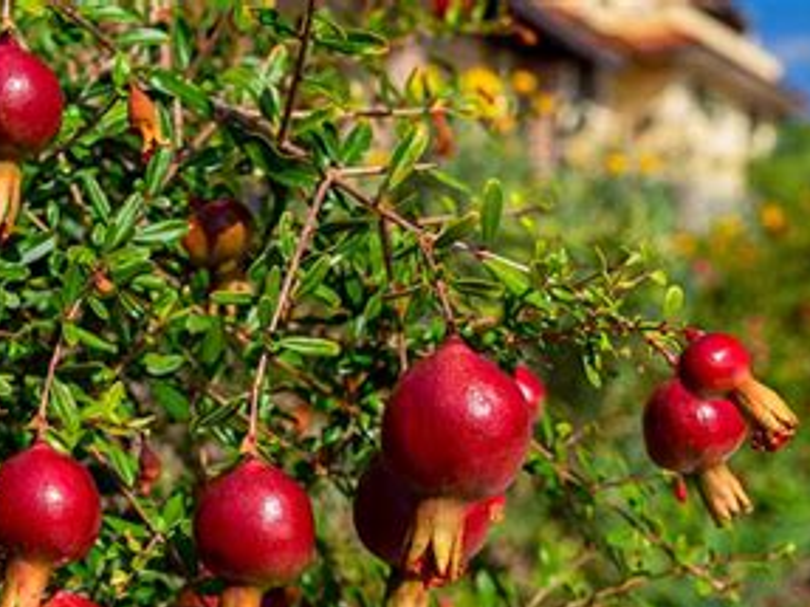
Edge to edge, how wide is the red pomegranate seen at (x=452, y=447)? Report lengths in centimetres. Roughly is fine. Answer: 4 centimetres
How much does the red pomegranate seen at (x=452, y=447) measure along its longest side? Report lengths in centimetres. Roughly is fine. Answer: 7 centimetres
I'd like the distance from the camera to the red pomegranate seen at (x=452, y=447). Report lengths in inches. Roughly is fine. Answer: 28 inches
